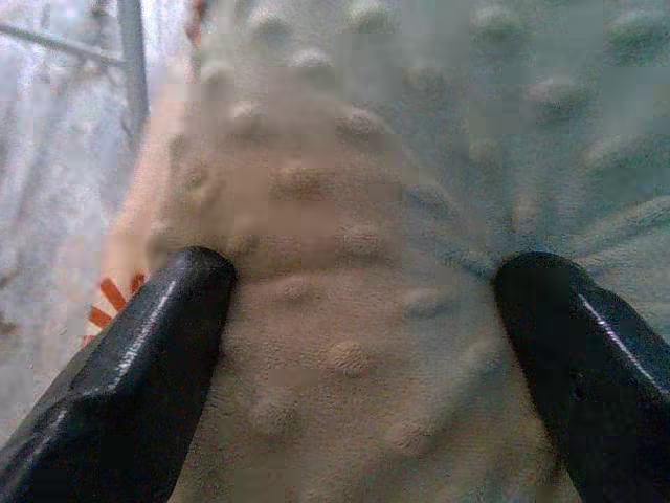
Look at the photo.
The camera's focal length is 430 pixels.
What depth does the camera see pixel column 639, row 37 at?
approximately 0.09 m
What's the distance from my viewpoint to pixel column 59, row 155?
approximately 0.59 m
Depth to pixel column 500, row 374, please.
approximately 0.09 m
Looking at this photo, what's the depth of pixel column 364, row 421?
approximately 0.08 m
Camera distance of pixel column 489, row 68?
approximately 0.09 m
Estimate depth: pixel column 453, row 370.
approximately 0.09 m
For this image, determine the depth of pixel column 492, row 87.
approximately 0.09 m
